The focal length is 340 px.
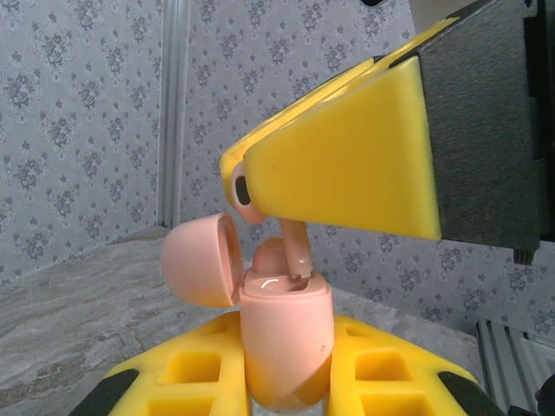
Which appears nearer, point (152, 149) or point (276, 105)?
point (276, 105)

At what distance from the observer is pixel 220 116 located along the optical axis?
76.0 cm

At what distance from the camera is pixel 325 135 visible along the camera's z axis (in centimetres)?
6.6

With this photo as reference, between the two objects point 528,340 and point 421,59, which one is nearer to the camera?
point 421,59

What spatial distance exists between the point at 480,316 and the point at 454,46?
70.7 cm

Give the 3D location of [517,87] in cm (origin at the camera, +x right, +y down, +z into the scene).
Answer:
(4.8, -2.5, 6.9)

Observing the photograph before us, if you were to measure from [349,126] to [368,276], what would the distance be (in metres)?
0.683

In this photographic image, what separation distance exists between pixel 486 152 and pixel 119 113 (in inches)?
29.05

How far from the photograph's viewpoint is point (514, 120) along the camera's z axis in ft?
0.228

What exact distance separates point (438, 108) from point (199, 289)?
0.062m

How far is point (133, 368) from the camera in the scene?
63 mm

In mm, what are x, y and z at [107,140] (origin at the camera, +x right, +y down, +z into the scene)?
(-346, -134, 670)

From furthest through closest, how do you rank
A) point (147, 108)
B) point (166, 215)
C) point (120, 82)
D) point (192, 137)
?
1. point (166, 215)
2. point (192, 137)
3. point (147, 108)
4. point (120, 82)

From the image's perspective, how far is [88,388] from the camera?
0.382 metres

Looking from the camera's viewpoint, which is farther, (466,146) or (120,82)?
(120,82)

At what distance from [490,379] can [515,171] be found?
1.805 ft

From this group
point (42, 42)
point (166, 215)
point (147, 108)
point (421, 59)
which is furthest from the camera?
point (166, 215)

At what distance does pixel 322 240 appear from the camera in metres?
0.731

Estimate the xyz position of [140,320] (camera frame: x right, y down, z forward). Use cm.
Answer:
(-20.9, 16.5, 50.0)

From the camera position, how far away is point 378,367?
0.070 metres

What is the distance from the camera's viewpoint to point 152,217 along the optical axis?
84.3 cm

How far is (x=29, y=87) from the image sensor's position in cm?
52.0

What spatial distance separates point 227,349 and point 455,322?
709 millimetres
